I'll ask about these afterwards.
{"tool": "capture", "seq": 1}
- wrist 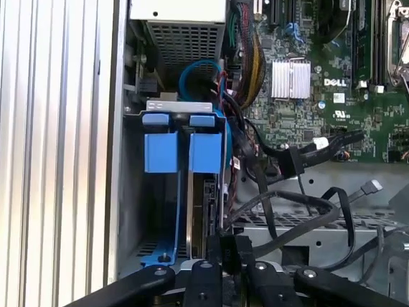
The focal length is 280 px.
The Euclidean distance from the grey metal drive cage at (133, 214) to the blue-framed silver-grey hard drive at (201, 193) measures 2.8 in.
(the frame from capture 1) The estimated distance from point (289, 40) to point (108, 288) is 12.7 in.
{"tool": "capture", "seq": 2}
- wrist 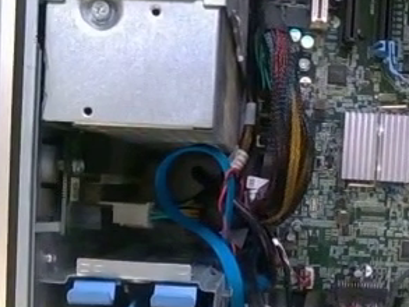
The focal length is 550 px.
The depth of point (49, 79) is 8.1 in.
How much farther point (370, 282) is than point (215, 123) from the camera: 4.9 in.
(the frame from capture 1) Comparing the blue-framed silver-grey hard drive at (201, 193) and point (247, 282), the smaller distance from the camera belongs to point (247, 282).
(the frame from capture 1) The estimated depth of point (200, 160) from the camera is 7.4 in.
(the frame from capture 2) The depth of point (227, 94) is 9.5 in.
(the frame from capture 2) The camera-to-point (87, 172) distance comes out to 9.5 in.
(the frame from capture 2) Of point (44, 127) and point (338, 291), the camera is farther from point (338, 291).
